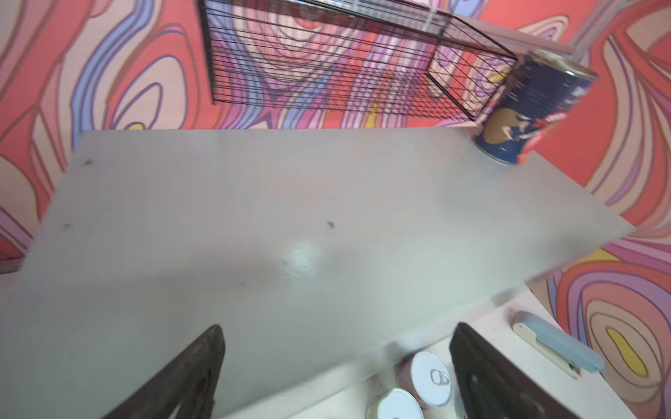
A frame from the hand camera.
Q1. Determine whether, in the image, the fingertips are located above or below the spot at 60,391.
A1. Above.

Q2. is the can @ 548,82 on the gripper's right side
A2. Yes.

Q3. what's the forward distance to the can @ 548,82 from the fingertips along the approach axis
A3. Approximately 21.5 cm.

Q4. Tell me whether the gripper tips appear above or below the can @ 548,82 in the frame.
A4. Below.

